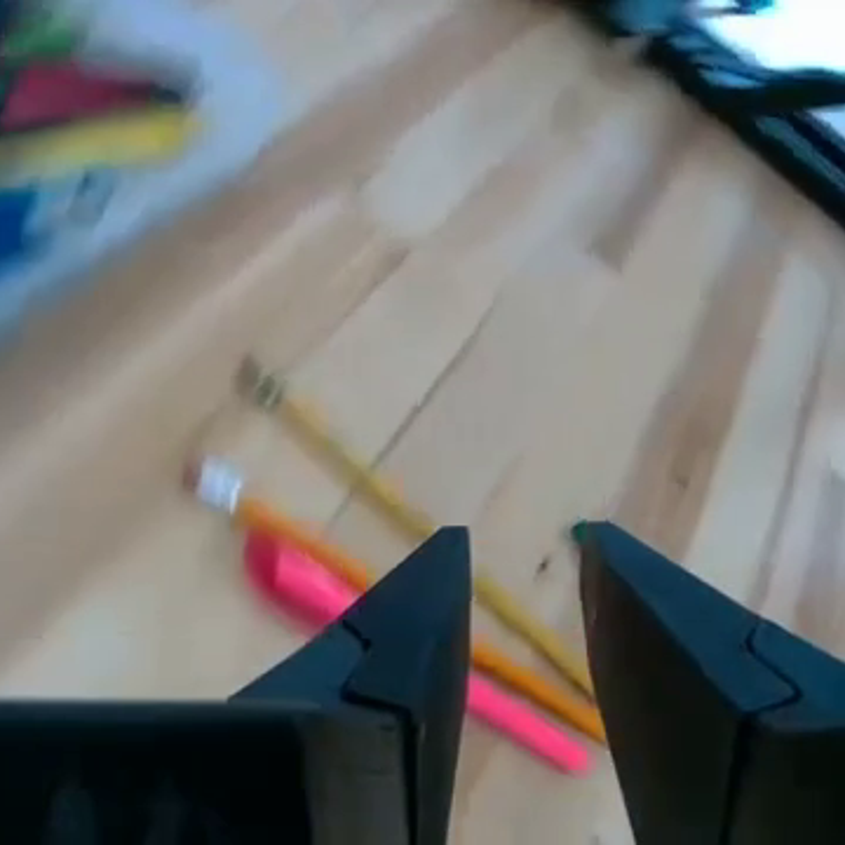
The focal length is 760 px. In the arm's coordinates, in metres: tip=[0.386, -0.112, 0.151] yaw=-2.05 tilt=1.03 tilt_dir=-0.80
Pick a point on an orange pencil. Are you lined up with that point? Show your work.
Orange pencil: at (212, 480)
Going straight down, the gripper lands at: (258, 759)
Error right in the image ≈ -0.030 m
Error up in the image ≈ 0.086 m
Image right, in the arm's axes = (cos(yaw), sin(yaw)) = (cos(-2.05), sin(-2.05)) = (-0.461, -0.887)
Image up, in the arm's axes = (-sin(yaw), cos(yaw)) = (0.887, -0.461)
Move = error right · image right + error up · image up = -0.030 · (-0.461, -0.887) + 0.086 · (0.887, -0.461) = (0.090, -0.013) m
Goal = tip + move = (0.386, -0.112) + (0.090, -0.013) = (0.476, -0.125) m
Distance to move = √(0.090² + (-0.013)²) = 0.091 m
Lined up (within 0.02 m)? 0.091 ≥ 0.02, so no
